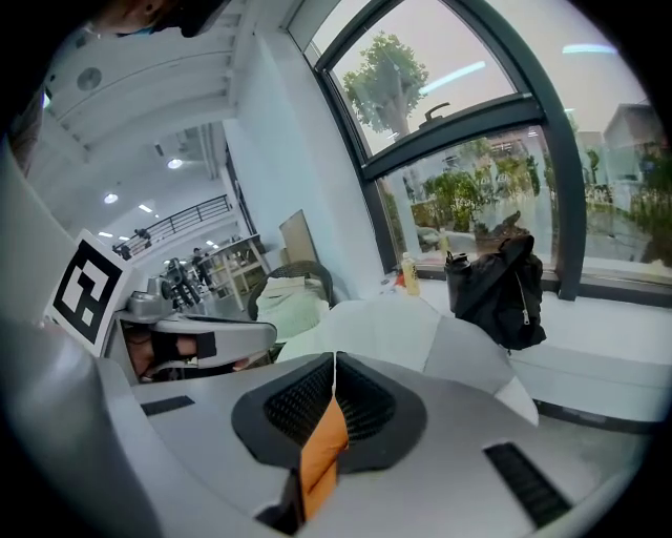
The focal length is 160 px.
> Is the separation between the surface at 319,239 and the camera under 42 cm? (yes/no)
no
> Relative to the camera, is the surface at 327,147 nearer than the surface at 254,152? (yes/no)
yes
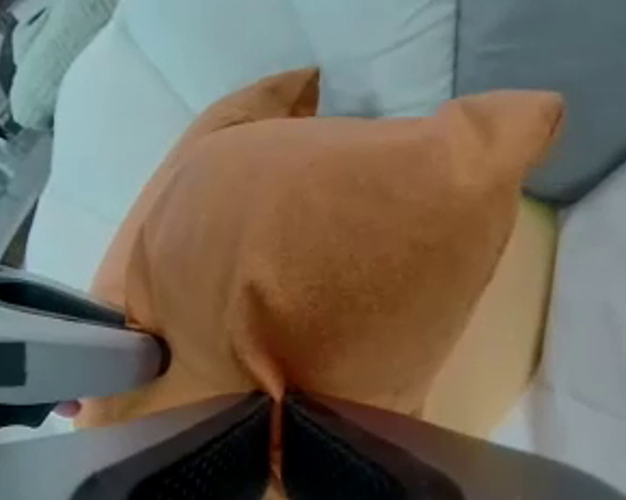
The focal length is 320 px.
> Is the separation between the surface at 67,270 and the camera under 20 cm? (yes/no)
no
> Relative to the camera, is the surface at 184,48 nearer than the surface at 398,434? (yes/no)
no
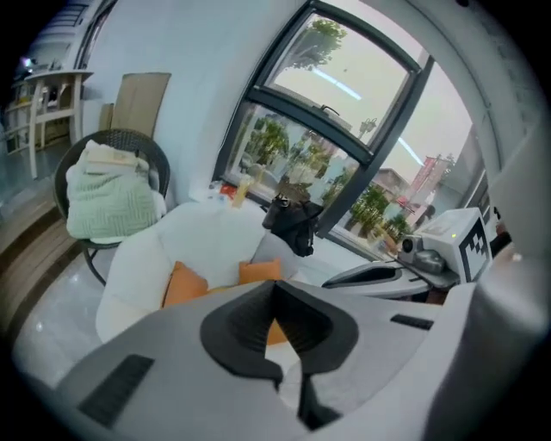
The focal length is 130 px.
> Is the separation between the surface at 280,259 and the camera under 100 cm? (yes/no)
yes
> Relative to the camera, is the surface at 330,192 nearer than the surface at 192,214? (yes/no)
no
